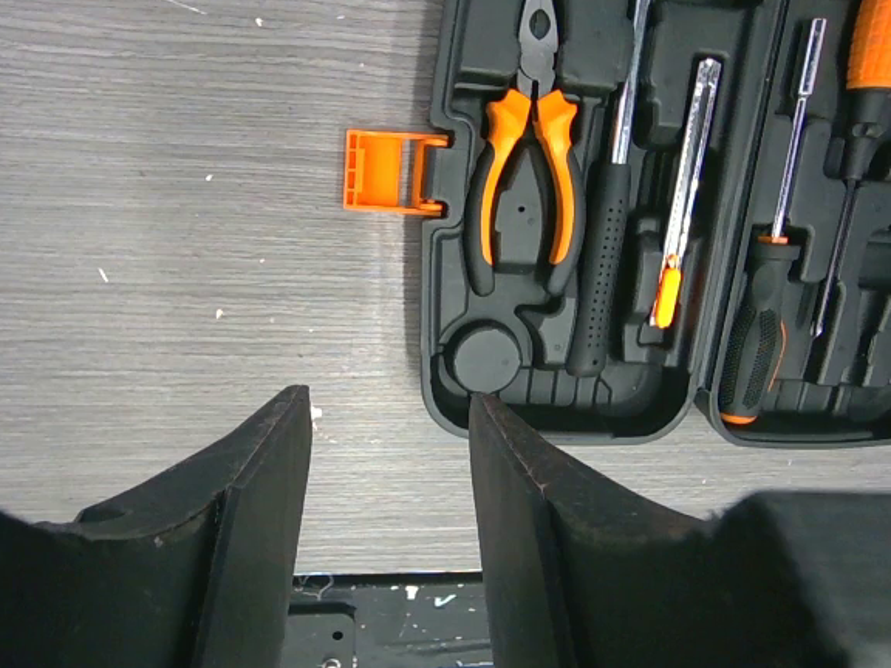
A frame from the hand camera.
Q1. Sweeping the gripper from the image's right edge toward its left edge, which object does it meet first, the pliers at [508, 113] or the orange handle at [865, 47]?
A1. the orange handle

Q2. Would the orange handle at [865, 47] be right of centre in a horizontally flipped copy of this image?
A2. no

